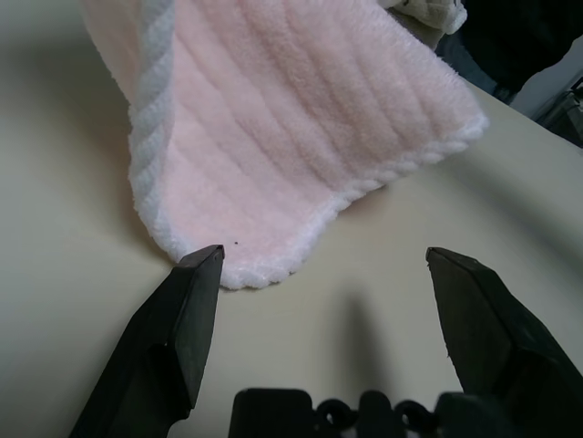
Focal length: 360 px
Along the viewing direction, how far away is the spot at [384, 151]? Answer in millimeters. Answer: about 170 millimeters
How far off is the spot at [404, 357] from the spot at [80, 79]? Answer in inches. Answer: about 7.9 inches
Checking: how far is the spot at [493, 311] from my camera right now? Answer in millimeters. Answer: about 82 millimeters
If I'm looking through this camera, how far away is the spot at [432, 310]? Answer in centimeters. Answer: about 17.2 centimeters
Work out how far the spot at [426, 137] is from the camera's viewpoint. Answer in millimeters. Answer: about 163 millimeters
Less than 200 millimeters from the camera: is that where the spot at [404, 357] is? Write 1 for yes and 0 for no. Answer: 1
